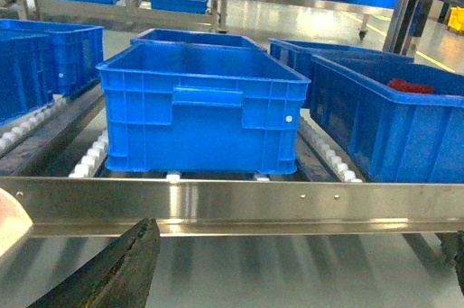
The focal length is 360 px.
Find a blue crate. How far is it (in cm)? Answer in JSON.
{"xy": [192, 107], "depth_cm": 54.6}
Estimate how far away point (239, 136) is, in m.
0.58
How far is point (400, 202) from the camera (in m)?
0.63
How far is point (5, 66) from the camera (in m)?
0.72
